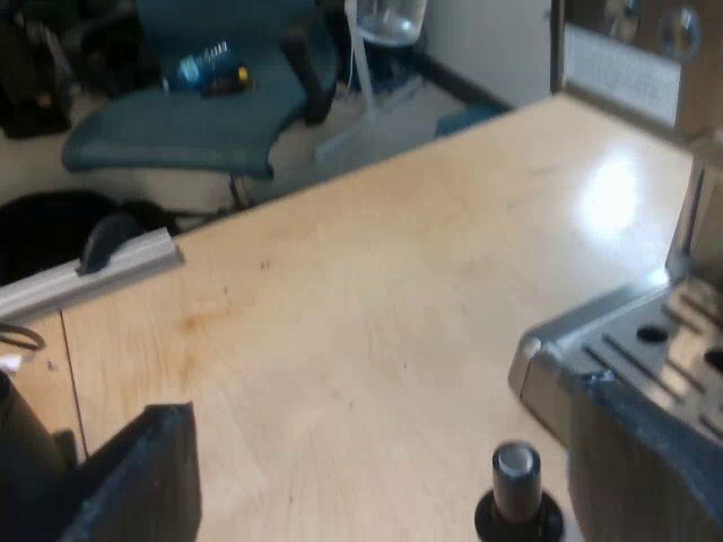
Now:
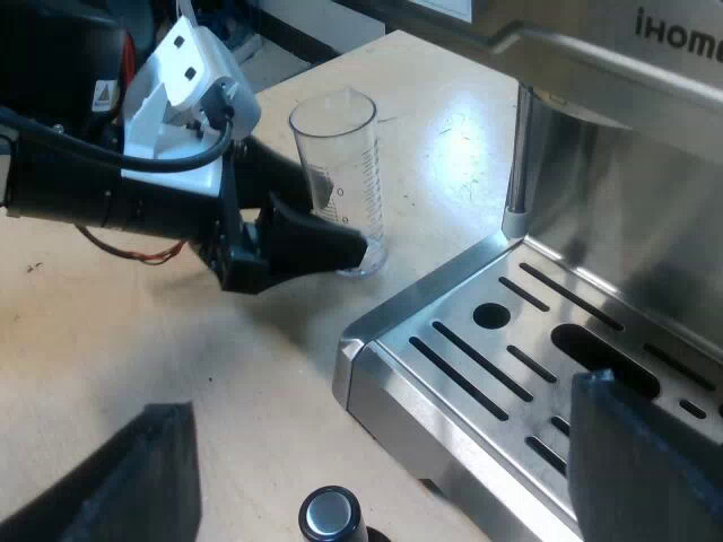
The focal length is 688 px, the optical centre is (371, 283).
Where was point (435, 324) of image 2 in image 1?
[604, 336]
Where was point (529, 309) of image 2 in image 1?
[686, 333]
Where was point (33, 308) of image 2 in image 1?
[264, 296]
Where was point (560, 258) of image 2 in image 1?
[716, 293]
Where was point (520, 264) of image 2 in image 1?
[681, 296]
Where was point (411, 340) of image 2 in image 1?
[583, 346]
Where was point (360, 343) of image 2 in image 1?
[539, 344]
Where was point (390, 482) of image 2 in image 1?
[553, 459]
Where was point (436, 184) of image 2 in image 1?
[599, 229]
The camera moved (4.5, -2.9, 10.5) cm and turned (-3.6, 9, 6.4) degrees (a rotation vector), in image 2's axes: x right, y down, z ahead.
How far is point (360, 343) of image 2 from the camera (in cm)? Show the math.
Same point in image 1: (539, 344)
Lens distortion: small
With the camera's turn undone = (539, 344) rotated by (3.6, -9, -6.4) degrees = (431, 287)
Parallax in x = 431 - 360 = 71 px
Pixels from centre = 431 - 371 = 60 px
Depth = (focal length * move right - pixels from centre * move ahead) / parallax = (688 * 4.5 - 60 * 10.5) / 71 = (3096 - 630) / 71 = 2466 / 71 = 34.7 cm
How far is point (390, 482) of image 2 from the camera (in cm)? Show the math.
Same point in image 1: (553, 459)
Lens distortion: small
With the camera's turn undone = (553, 459) rotated by (3.6, -9, -6.4) degrees = (455, 395)
Parallax in y = 395 - 482 = -87 px
Pixels from centre = 395 - 283 = 112 px
Depth = (focal length * move down - pixels from centre * move ahead) / parallax = (688 * (-2.9) - 112 * 10.5) / (-87) = (-1995.2 - 1176) / (-87) = -3171.2 / (-87) = 36.5 cm
